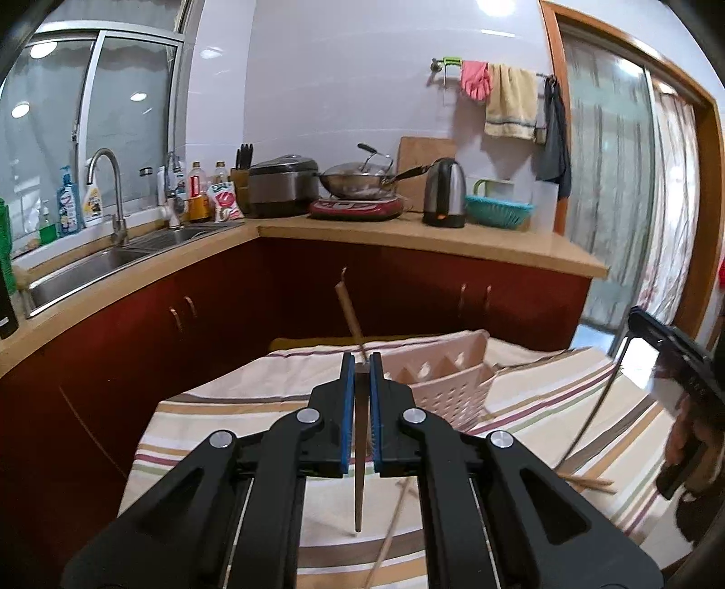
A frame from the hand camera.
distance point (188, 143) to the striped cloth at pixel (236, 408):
128.5 cm
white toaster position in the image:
no white toaster in this image
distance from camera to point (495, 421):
38.3 cm
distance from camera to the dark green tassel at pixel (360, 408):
not in view
